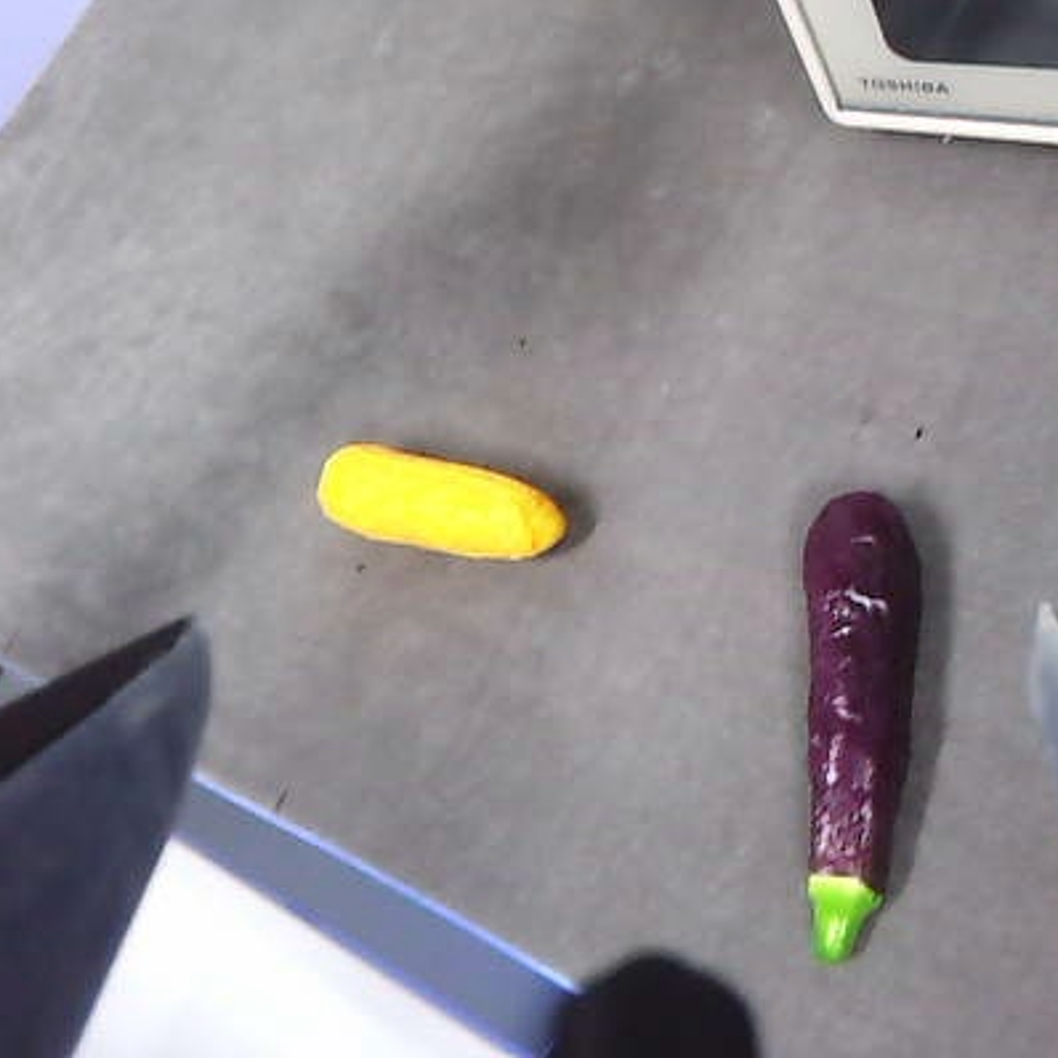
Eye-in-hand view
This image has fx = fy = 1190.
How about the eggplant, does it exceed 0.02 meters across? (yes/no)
yes
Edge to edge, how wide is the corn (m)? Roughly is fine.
around 0.04 meters
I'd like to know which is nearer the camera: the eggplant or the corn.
the eggplant
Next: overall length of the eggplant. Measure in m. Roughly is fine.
around 0.16 meters
